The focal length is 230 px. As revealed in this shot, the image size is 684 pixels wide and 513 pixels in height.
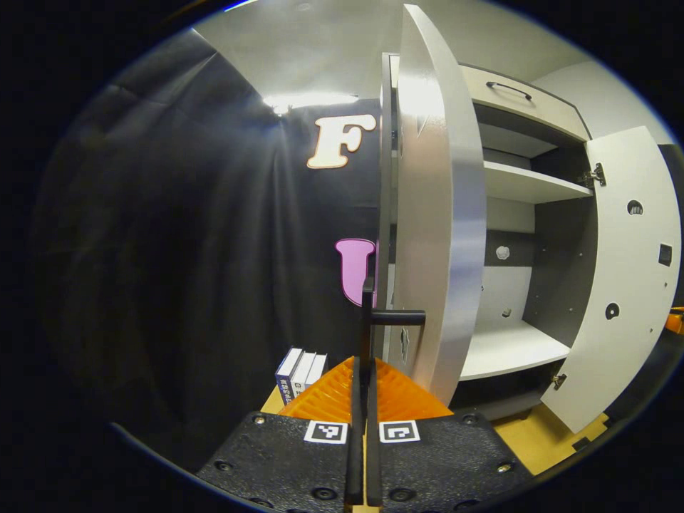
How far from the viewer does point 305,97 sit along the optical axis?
74.1cm

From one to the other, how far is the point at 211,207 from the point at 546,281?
3.042 feet

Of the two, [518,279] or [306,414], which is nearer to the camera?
[306,414]

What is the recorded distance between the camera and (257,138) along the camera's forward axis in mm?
657

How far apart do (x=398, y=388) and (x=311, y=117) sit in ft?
3.204

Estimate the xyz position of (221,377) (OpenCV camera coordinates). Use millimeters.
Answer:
(-377, 407, 525)

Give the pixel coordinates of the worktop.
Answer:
(543, 442)

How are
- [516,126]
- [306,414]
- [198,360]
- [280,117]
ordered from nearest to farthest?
1. [306,414]
2. [516,126]
3. [198,360]
4. [280,117]

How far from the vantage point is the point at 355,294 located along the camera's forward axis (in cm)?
74.1

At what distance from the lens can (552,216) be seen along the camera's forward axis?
1.272ft

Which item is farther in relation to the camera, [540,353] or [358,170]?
[358,170]

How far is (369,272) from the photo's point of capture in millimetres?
724

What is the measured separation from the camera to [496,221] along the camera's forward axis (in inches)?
19.38

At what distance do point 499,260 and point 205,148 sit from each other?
2.859ft

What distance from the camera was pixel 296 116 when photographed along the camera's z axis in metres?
0.748

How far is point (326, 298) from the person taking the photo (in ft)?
2.489

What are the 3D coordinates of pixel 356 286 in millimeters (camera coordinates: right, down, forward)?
(47, 110, 738)

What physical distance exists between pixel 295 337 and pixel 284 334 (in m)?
0.044
